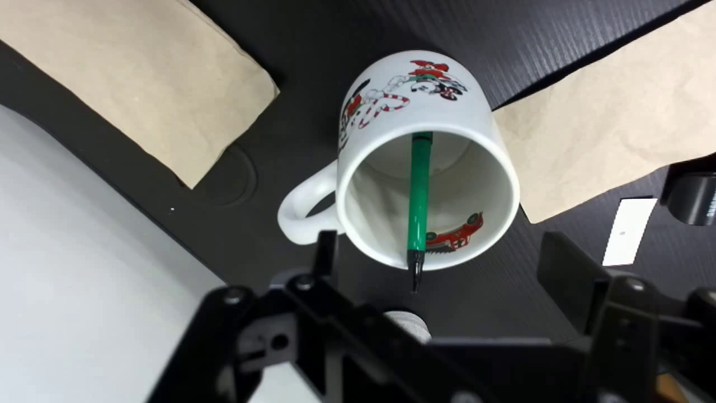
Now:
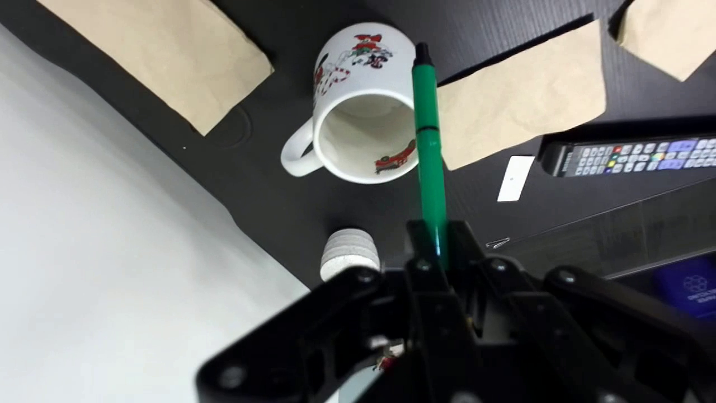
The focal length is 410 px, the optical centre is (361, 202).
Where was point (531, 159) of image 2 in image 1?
[652, 202]
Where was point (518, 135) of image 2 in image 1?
[632, 167]
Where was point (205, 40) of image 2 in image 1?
[186, 57]
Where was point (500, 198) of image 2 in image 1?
[606, 261]
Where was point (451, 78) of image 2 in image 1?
[531, 88]
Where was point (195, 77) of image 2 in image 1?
[177, 110]
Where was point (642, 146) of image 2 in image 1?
out of view
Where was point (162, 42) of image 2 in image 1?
[131, 65]
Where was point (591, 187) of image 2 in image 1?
out of view
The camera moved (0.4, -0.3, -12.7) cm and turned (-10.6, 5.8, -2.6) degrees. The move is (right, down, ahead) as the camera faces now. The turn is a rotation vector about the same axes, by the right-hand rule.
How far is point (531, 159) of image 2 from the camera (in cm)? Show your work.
Match in image 1: (652, 202)
Lens distortion: small
Without the rotation = (652, 202) rotated by (10.6, -5.8, 2.6) degrees = (598, 139)
Disparity in x = 598 - 531 = 67 px
Pixels from centre = 598 - 361 = 237 px
Depth = (focal length · move right - pixels from centre · move ahead) / disparity = (410 · 0.4 - 237 · (-12.7)) / 67 = (164 - (-3009.9)) / 67 = 3173.9 / 67 = 47.4 cm
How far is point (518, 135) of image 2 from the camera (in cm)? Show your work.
Match in image 1: (632, 167)
Lens distortion: small
Without the rotation = (632, 167) rotated by (10.6, -5.8, 2.6) degrees = (586, 104)
Disparity in x = 586 - 518 = 68 px
Pixels from centre = 586 - 361 = 225 px
Depth = (focal length · move right - pixels from centre · move ahead) / disparity = (410 · 0.4 - 225 · (-12.7)) / 68 = (164 - (-2857.5)) / 68 = 3021.5 / 68 = 44.4 cm
